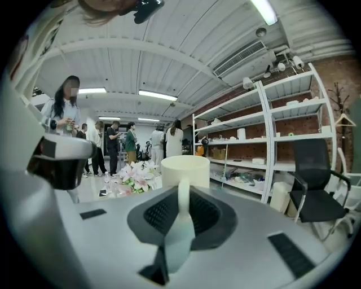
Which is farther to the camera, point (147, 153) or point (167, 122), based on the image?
point (167, 122)

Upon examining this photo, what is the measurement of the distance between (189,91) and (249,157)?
2.947 meters

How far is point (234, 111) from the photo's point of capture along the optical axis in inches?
83.38

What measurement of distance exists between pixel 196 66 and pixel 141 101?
2.966m

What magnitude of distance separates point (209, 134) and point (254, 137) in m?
1.603

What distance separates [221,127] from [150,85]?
2.672m

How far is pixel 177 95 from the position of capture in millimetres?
2878

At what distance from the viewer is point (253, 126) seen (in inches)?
65.51

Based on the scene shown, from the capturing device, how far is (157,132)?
2.836 m

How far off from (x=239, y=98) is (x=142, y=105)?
412.5cm

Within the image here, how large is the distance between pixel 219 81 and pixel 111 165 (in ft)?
14.101

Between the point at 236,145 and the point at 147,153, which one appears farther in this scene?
the point at 147,153

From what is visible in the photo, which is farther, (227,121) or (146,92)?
(146,92)

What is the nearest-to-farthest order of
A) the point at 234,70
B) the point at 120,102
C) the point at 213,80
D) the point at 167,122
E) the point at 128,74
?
the point at 234,70 < the point at 128,74 < the point at 213,80 < the point at 120,102 < the point at 167,122

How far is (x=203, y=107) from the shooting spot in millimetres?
3383

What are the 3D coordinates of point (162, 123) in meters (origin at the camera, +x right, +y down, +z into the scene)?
(-1.470, -1.473, 6.065)

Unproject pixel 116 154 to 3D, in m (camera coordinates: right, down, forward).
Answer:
(-2.238, 0.372, 2.441)

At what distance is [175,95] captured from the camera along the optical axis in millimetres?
3132

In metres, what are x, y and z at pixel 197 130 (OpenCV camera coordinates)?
(0.476, -0.404, 2.663)

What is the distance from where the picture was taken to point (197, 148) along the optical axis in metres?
3.207

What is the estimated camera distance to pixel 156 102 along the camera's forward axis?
3451 millimetres

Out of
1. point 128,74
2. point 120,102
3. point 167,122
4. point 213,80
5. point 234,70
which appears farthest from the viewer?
point 167,122

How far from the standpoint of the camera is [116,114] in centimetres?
425.9
